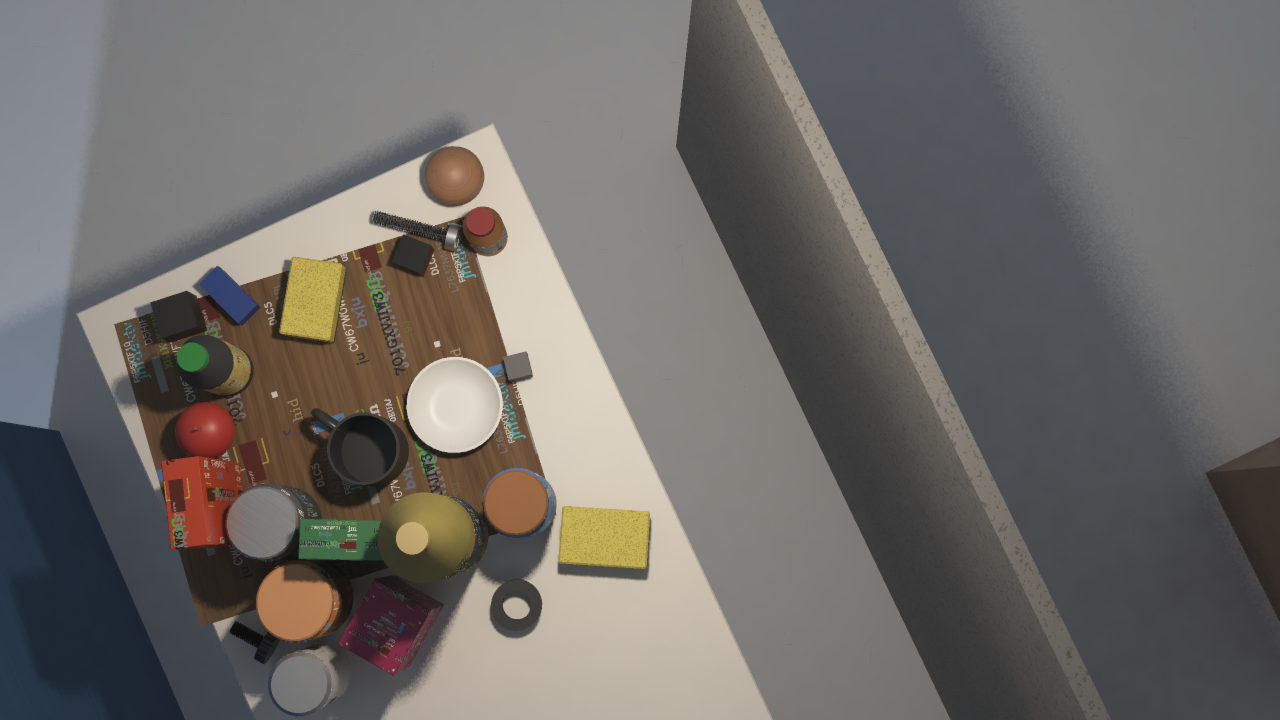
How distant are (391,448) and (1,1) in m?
1.186

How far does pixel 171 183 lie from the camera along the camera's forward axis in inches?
100.36

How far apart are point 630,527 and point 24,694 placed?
735mm

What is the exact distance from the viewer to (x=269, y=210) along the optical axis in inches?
100.21

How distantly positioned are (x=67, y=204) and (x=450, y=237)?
3.104ft

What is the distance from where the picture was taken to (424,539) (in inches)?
61.40

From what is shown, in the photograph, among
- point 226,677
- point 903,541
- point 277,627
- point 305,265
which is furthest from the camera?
point 226,677

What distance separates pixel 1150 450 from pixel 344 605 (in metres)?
1.301

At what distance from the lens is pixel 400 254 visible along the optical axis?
186.6 centimetres

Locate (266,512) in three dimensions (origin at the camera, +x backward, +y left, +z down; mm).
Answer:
(-1745, 388, 159)

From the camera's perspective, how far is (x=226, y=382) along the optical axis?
1.796 metres

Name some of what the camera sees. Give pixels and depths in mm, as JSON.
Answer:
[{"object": "box", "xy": [391, 624], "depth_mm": 1735}]

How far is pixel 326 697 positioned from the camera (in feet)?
5.688

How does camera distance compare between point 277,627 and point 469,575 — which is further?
point 469,575

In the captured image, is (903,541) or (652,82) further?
(652,82)

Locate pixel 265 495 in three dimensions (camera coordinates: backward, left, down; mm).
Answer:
(-1747, 390, 141)

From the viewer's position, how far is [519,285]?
189.7cm

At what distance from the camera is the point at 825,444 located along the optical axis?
2438 millimetres
